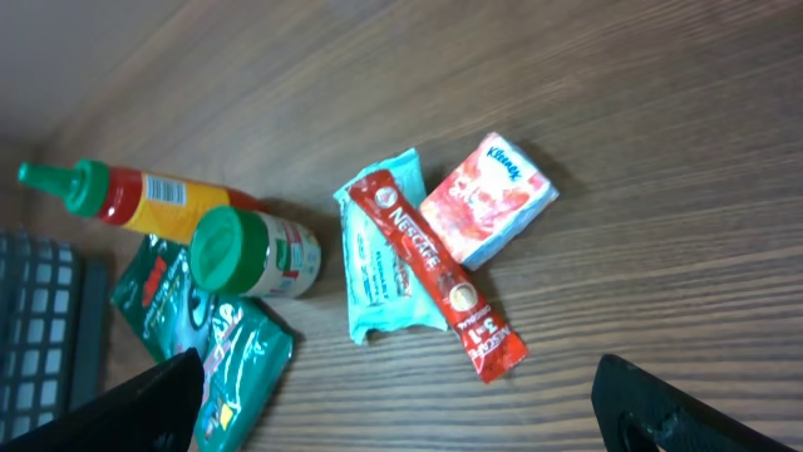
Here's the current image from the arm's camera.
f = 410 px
Prompt: Distance, please: fingertips to the bottle at pixel (148, 202). Answer in cm. Round it.
Response: 28

Prompt: gripper pushed 22 centimeters where it points... still short of the red sachet at pixel (494, 345)? True or false?
Response: False

Prompt: If the gripper were to line up with the red sachet at pixel (494, 345), would it shift left or right?
Response: right

